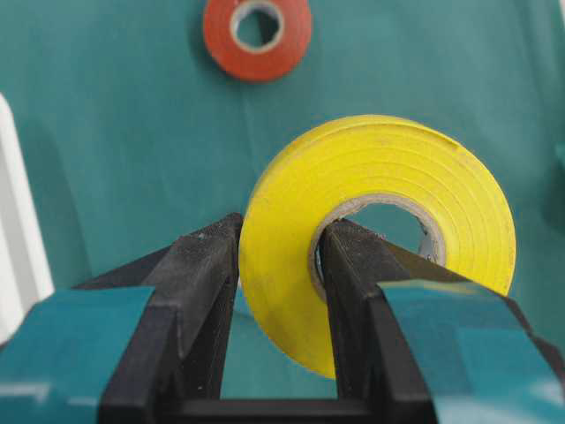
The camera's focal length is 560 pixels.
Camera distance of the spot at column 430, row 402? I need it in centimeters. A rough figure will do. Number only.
7
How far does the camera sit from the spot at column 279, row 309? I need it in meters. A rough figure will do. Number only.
0.15
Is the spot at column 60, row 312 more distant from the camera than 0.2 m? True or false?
false
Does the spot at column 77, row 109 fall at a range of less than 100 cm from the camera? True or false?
true
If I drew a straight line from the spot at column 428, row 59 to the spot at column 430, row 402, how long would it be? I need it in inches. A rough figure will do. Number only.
15
